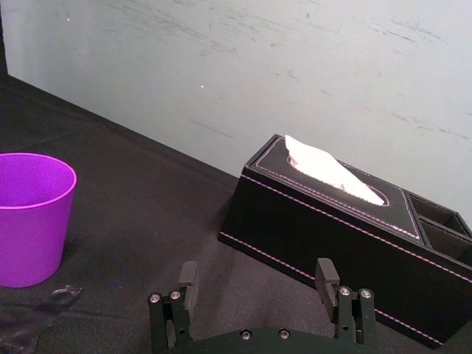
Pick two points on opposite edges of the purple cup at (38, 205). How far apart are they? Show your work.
Real size ≈ 9.4 cm
Opposite edges: (38, 155), (38, 282)
Apparent size = 282 - 155 = 127 px
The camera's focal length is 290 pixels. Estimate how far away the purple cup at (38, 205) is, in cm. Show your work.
Depth = focal length × real size / apparent size = 290 × 9.4 / 127 = 21.5 cm
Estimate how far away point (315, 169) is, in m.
0.299
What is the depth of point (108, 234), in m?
0.275
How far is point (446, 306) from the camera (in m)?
0.253
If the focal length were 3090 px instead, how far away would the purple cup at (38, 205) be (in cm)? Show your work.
Depth = focal length × real size / apparent size = 3090 × 9.4 / 127 = 228.7 cm
